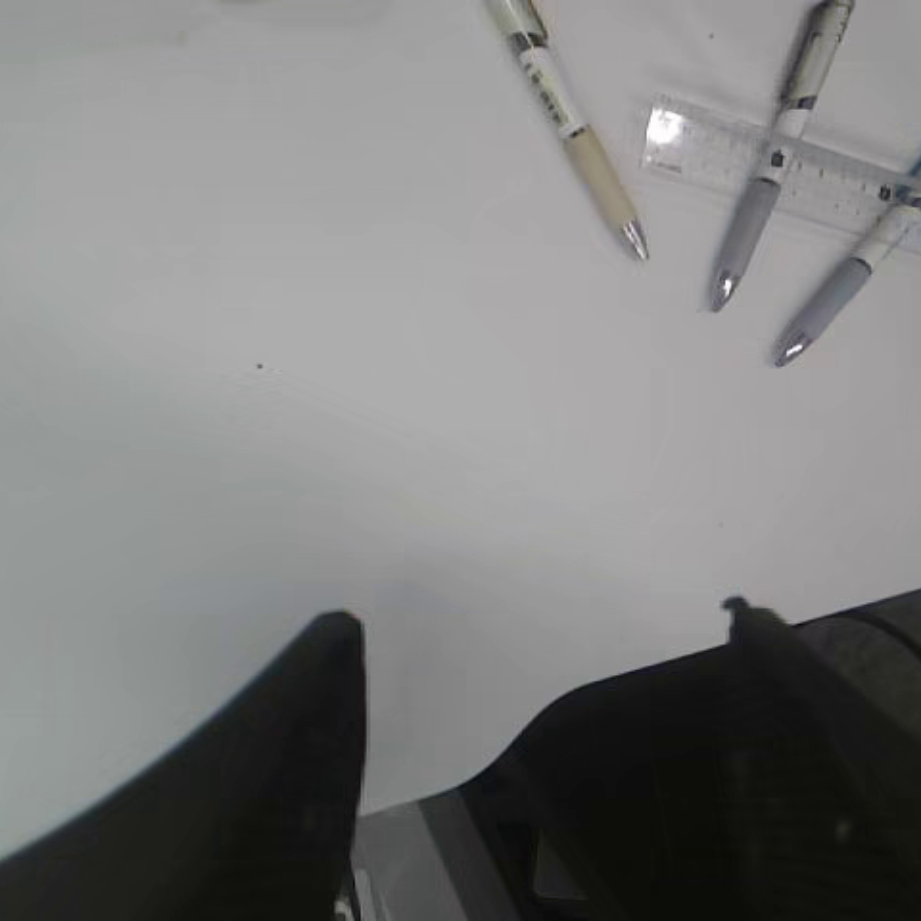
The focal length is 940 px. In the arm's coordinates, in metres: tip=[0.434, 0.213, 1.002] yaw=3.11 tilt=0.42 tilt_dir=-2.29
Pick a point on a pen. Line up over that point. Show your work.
Pen: at (559, 104)
Going straight down, the gripper lands at: (365, 487)
Offset right in the picture ~ 0.071 m
Offset up in the picture ~ 0.142 m
Picture right, in the arm's axes = (cos(yaw), sin(yaw)) = (cos(3.11), sin(3.11)) = (-1.000, 0.032)
Picture up, in the arm's axes = (-sin(yaw), cos(yaw)) = (-0.032, -1.000)
Move = offset right * picture right + offset up * picture up = 0.071 * (-1.000, 0.032) + 0.142 * (-0.032, -1.000) = (-0.076, -0.140) m
Target = tip + move = (0.434, 0.213) + (-0.076, -0.140) = (0.358, 0.073) m
Distance to move = sqrt((-0.076)**2 + (-0.140)**2) = 0.159 m
Lined up already (within 0.02 m)? 0.159 >= 0.02, so no
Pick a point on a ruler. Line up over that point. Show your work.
Ruler: at (695, 144)
Going straight down, the gripper lands at: (365, 487)
Offset right in the picture ~ 0.129 m
Offset up in the picture ~ 0.133 m
Picture right, in the arm's axes = (cos(yaw), sin(yaw)) = (cos(3.11), sin(3.11)) = (-1.000, 0.032)
Picture up, in the arm's axes = (-sin(yaw), cos(yaw)) = (-0.032, -1.000)
Move = offset right * picture right + offset up * picture up = 0.129 * (-1.000, 0.032) + 0.133 * (-0.032, -1.000) = (-0.133, -0.129) m
Target = tip + move = (0.434, 0.213) + (-0.133, -0.129) = (0.301, 0.084) m
Distance to move = sqrt((-0.133)**2 + (-0.129)**2) = 0.185 m
Lined up already (within 0.02 m)? 0.185 >= 0.02, so no
